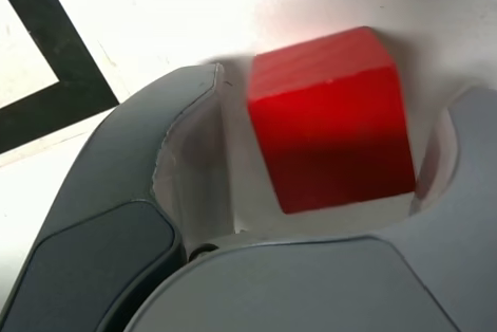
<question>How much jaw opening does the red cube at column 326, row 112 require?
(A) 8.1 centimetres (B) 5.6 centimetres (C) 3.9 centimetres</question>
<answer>C</answer>
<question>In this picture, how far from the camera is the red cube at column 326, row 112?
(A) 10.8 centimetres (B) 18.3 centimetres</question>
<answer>A</answer>
